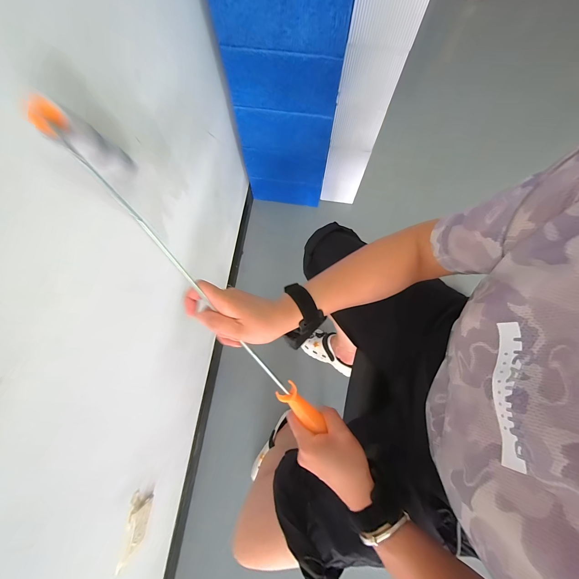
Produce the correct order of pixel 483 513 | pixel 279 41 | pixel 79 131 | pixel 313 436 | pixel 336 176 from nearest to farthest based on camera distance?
pixel 483 513
pixel 79 131
pixel 313 436
pixel 279 41
pixel 336 176

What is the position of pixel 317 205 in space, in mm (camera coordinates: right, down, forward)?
(122, -371, 1148)

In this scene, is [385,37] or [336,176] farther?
[336,176]

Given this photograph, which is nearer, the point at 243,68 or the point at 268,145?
the point at 243,68

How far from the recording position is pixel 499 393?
0.744 feet

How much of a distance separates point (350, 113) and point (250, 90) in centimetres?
29.9

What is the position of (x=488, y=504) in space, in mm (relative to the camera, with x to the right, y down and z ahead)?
(162, 174, 211)

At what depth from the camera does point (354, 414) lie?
0.580m

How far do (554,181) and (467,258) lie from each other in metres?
0.094

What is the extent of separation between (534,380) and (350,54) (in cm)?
78.5

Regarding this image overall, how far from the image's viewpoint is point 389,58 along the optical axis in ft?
2.095

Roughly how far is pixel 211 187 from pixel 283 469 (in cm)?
71.2

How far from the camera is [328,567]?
0.402 m

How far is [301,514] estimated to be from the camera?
41.2cm

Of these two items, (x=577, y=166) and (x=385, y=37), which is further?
(x=385, y=37)

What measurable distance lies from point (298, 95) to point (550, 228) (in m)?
0.709

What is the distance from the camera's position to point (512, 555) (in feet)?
0.608

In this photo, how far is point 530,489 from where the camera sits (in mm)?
191

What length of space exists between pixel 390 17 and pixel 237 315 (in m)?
0.734

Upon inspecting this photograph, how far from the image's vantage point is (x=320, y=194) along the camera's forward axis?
1.093 meters

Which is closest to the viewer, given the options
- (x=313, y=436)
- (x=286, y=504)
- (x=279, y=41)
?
(x=313, y=436)

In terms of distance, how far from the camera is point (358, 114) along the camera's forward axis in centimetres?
78.7

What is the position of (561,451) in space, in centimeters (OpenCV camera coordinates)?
(17.9, 10.7, 17.1)
